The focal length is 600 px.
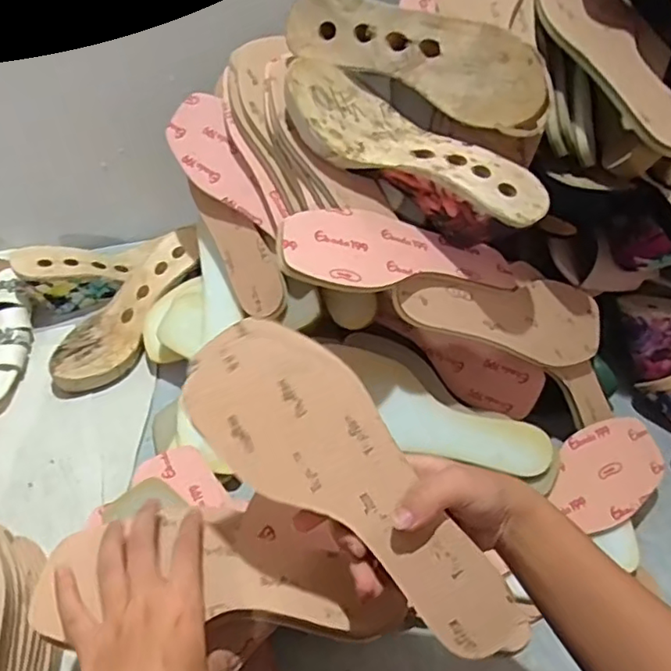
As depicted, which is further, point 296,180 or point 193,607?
point 296,180

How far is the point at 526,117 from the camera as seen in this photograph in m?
0.504

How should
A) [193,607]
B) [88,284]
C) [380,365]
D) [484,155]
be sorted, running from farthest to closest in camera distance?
[88,284], [380,365], [484,155], [193,607]

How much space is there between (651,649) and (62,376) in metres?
0.579

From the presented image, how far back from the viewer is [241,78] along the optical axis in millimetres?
593

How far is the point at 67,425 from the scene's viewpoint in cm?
64.6

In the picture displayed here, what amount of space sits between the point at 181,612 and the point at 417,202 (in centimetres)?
39.0

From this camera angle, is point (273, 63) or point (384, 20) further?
point (273, 63)

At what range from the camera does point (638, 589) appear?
0.357 metres

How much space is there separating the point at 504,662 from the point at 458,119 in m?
0.482

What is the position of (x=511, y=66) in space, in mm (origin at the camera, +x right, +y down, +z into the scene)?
(150, -230, 511)

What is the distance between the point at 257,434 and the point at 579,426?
394mm

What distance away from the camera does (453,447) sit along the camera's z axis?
568mm

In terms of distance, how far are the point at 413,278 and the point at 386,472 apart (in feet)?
0.678

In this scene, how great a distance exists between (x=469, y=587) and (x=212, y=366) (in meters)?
0.205

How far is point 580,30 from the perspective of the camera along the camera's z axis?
54.6 cm

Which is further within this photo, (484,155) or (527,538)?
(484,155)

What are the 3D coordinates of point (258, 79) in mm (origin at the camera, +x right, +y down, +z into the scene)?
(-76, -254, 593)

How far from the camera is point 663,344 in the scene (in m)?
0.638

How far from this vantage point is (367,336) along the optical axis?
1.993 feet

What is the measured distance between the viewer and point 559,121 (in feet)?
1.874

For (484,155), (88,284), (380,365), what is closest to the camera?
(484,155)

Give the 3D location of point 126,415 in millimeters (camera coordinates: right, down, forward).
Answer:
(-229, 87, 654)
